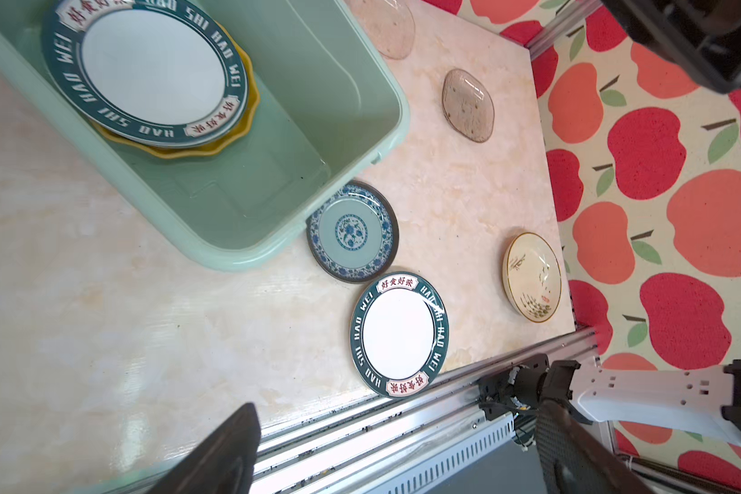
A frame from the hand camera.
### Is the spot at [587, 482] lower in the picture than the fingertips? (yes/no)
Yes.

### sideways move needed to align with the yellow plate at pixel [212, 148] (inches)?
Best guess: 9.0 inches left.

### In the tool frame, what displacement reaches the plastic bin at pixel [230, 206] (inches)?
You'd move 8.5 inches left, 2.0 inches down and 12.5 inches forward.

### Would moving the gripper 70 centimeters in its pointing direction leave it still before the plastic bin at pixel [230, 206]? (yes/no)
no

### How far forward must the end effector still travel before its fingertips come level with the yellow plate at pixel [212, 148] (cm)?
Still 32.8 centimeters.

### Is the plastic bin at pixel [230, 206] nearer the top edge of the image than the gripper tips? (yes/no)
Yes.

